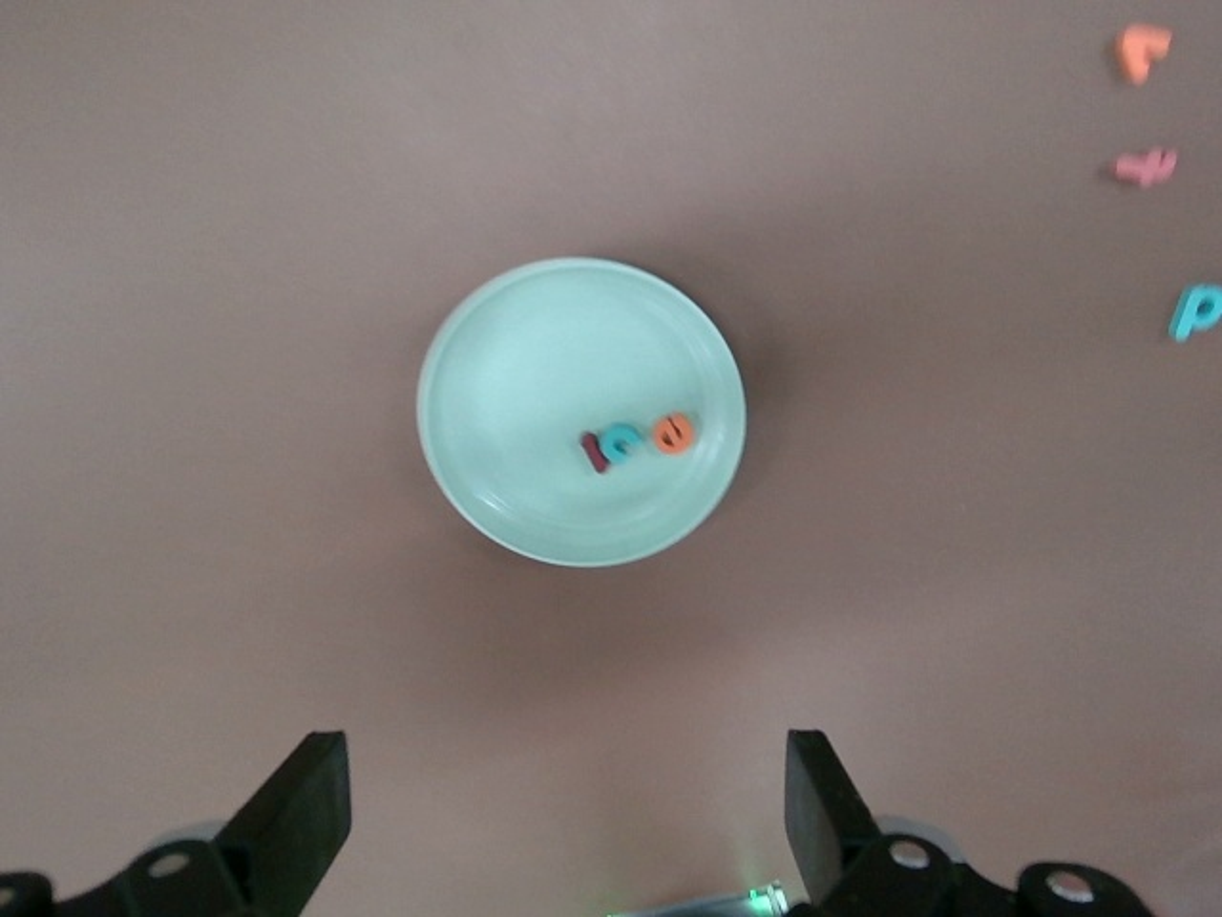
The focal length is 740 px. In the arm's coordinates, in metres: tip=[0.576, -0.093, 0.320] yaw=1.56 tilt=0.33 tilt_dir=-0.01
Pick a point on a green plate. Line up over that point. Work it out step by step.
Green plate: at (566, 348)
Spot straight below the gripper: (598, 355)
Gap right in the picture ~ -0.020 m
Gap up in the picture ~ 0.004 m
Picture right, in the arm's axes = (cos(yaw), sin(yaw)) = (cos(1.56), sin(1.56)) = (0.011, 1.000)
Picture up, in the arm's axes = (-sin(yaw), cos(yaw)) = (-1.000, 0.011)
Move = gap right * picture right + gap up * picture up = -0.020 * (0.011, 1.000) + 0.004 * (-1.000, 0.011) = (-0.004, -0.020) m
New position = tip + move = (0.576, -0.093) + (-0.004, -0.020) = (0.572, -0.113) m
Distance to move = sqrt((-0.004)**2 + (-0.020)**2) = 0.02040 m
Lined up before moving (within 0.02 m)? 0.02040 >= 0.02, so no
